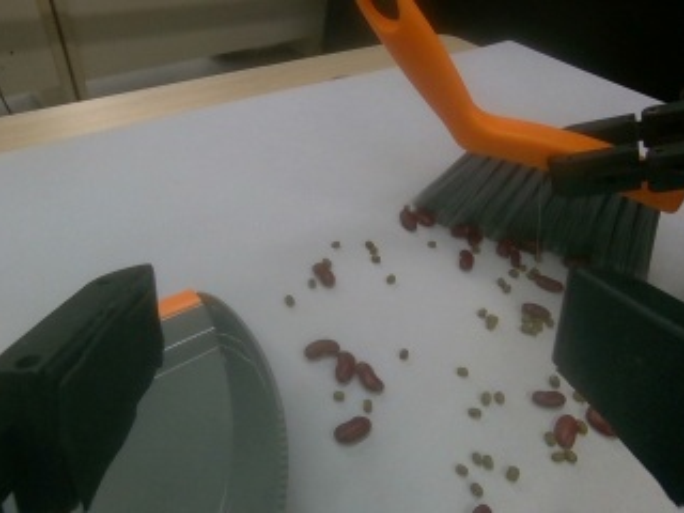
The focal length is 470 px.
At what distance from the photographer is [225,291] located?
0.24 meters

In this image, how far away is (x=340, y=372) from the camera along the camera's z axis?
0.21 meters

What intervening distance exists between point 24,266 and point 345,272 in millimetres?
175

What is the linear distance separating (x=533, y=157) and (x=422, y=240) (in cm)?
7.9

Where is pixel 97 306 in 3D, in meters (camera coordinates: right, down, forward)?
(-0.040, 0.008, 0.073)

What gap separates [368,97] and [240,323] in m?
0.30

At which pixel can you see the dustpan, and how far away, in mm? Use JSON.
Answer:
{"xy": [189, 449], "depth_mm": 179}

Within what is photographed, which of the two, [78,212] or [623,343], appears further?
[78,212]

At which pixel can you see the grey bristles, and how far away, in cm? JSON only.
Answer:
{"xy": [543, 208], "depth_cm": 31.1}

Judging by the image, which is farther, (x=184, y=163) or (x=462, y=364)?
(x=184, y=163)

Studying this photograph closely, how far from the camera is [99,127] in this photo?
1.250 ft

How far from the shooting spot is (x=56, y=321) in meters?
0.07

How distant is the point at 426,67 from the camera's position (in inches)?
9.23

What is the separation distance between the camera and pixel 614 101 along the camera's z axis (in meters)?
0.49

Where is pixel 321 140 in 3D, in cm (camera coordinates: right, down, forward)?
(-1.7, -9.2, 36.8)

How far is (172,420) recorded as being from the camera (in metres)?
0.19

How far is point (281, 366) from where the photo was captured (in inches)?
8.43

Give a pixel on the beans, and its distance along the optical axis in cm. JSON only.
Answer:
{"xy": [360, 375], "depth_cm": 21.4}

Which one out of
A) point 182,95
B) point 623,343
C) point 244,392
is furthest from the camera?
point 182,95

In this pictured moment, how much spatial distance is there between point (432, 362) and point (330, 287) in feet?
0.22
